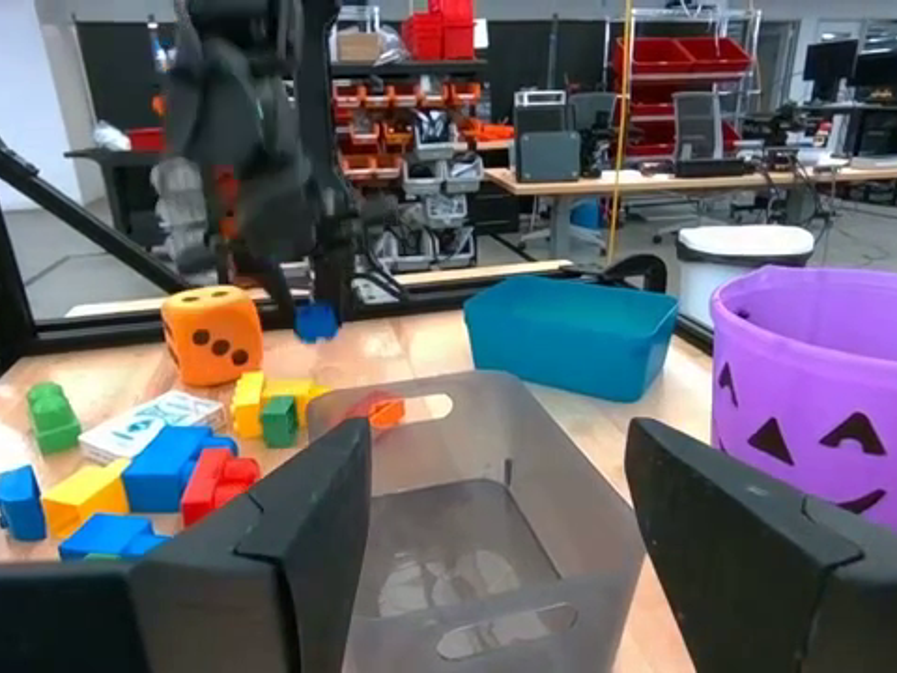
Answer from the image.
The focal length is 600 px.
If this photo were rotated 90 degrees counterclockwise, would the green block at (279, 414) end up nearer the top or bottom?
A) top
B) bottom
B
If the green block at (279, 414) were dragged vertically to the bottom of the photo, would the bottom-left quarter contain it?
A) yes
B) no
A
